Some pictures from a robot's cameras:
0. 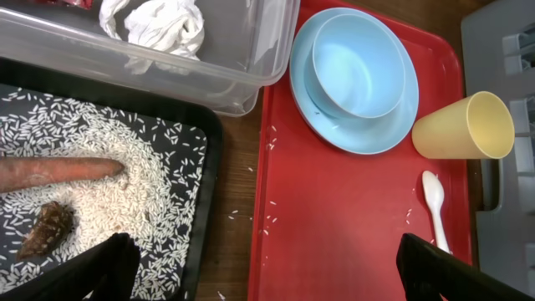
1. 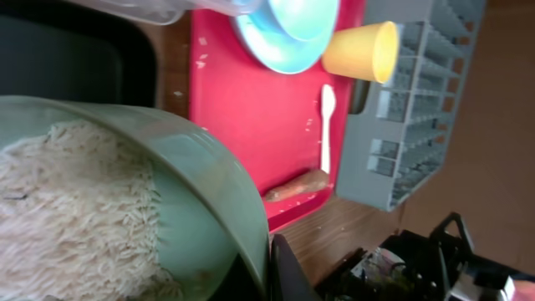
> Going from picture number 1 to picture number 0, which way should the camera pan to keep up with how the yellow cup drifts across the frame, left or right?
right
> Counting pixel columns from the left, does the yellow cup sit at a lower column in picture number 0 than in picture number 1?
no
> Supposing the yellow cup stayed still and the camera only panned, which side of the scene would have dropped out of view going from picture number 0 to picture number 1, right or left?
left
